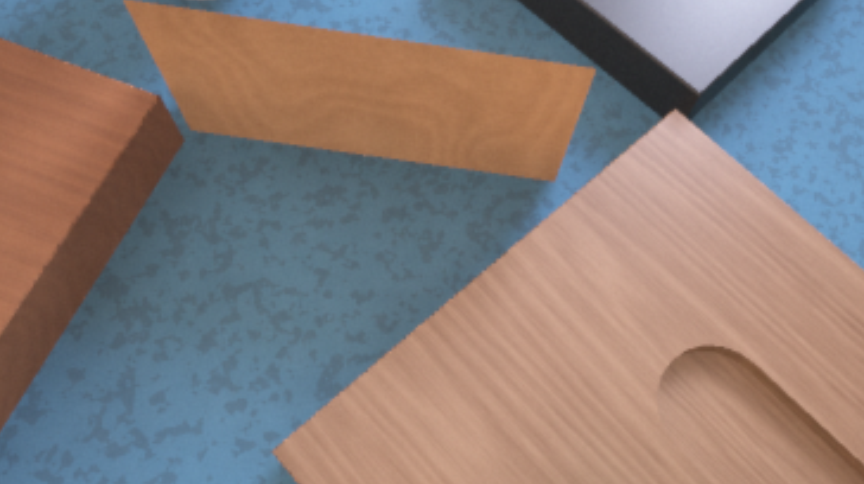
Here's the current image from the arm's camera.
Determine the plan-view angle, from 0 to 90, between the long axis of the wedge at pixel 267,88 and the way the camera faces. approx. 85°
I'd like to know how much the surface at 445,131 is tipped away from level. approx. 90°
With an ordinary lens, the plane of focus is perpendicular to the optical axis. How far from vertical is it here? approx. 64°
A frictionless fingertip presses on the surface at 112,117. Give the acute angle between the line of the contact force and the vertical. approx. 0°
